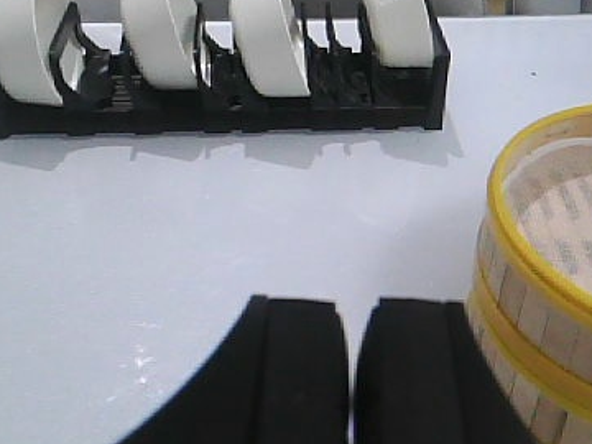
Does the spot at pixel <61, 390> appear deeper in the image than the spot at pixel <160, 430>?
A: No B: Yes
B
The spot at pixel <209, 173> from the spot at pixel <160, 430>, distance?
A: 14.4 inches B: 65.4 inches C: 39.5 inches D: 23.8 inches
D
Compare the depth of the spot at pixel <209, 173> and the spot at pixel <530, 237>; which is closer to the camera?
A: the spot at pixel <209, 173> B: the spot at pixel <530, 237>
B
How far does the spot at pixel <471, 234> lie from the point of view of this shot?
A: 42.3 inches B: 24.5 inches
B
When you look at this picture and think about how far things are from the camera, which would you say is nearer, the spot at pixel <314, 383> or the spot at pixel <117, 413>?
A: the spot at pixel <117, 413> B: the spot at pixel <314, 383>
B
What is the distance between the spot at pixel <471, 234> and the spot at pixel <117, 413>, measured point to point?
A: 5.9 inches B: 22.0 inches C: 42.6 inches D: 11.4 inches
D
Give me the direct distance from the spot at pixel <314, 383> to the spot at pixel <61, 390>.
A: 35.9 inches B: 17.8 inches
B
